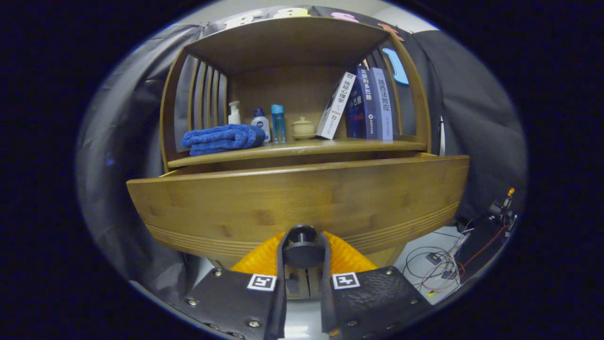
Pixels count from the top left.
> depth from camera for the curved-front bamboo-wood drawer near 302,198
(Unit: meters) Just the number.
0.142
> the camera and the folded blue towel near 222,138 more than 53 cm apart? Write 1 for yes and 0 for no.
0
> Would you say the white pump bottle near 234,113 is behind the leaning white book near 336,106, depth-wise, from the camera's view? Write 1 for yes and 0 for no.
1
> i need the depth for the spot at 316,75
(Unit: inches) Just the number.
19.7
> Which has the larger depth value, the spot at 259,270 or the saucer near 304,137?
saucer near 304,137
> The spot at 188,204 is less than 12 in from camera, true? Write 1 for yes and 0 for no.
1
